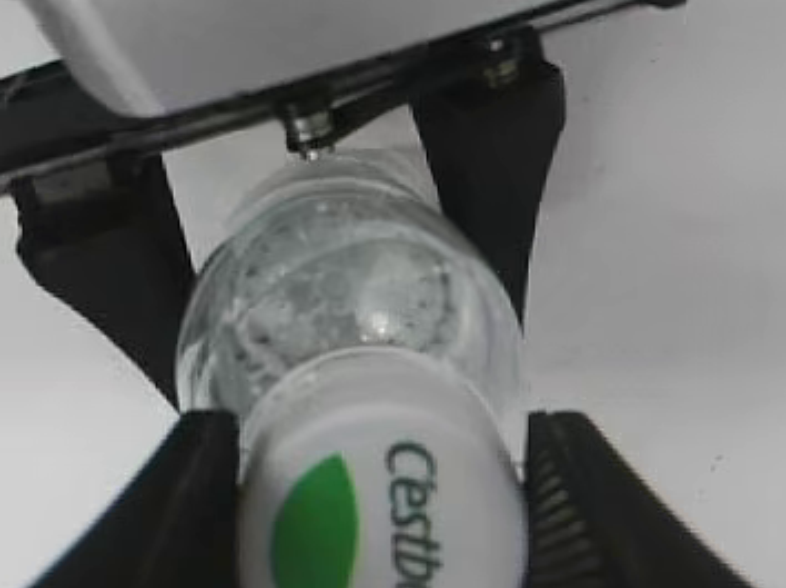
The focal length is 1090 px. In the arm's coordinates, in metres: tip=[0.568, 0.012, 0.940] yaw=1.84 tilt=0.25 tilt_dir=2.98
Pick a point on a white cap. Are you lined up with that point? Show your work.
White cap: pixel (380, 542)
Going straight down, the gripper lands at: (386, 496)
Offset right in the picture ≈ -0.002 m
Offset up in the picture ≈ 0.001 m
Picture right, in the arm's axes = (cos(yaw), sin(yaw)) = (cos(1.84), sin(1.84)) = (-0.266, 0.964)
Picture up, in the arm's axes = (-sin(yaw), cos(yaw)) = (-0.964, -0.266)
Move = offset right * picture right + offset up * picture up = -0.002 * (-0.266, 0.964) + 0.001 * (-0.964, -0.266) = (0.000, -0.002) m
New position = tip + move = (0.568, 0.012) + (0.000, -0.002) = (0.568, 0.010) m
Length of the move = sqrt(0.000^2 + (-0.002)^2) = 0.002 m
Lined up (within 0.02 m)? 0.002 < 0.02, so yes
